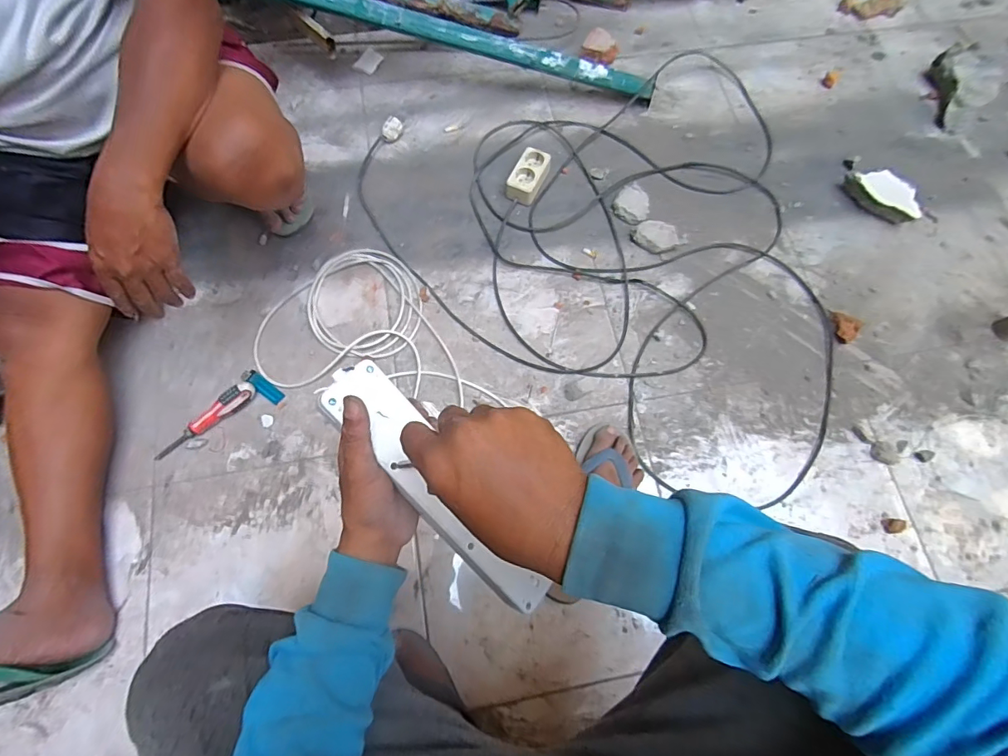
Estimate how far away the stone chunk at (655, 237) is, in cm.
89.7
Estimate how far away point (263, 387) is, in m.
0.78
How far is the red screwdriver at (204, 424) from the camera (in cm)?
74.9
